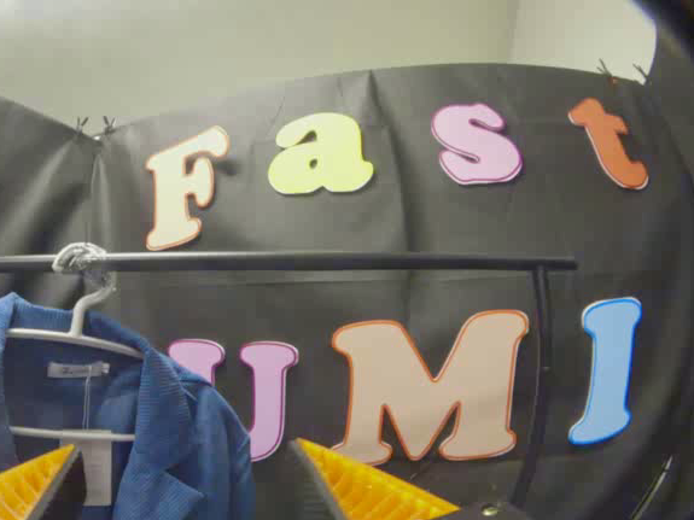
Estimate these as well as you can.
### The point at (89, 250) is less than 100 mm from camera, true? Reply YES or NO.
NO

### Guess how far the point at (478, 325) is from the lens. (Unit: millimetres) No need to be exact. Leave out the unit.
665

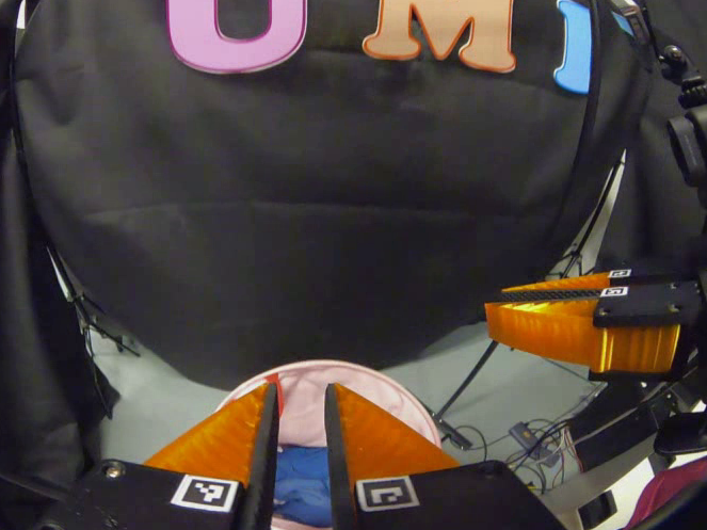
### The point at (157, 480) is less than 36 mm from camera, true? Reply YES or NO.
NO

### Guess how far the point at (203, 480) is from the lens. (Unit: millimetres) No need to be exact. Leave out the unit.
62

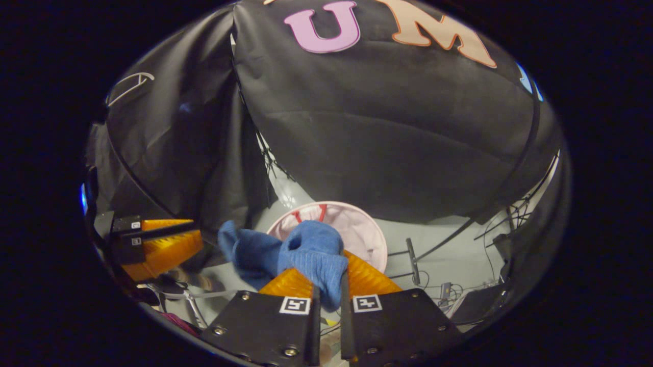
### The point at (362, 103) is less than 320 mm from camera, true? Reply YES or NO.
NO

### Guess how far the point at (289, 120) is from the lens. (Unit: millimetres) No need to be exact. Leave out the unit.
596

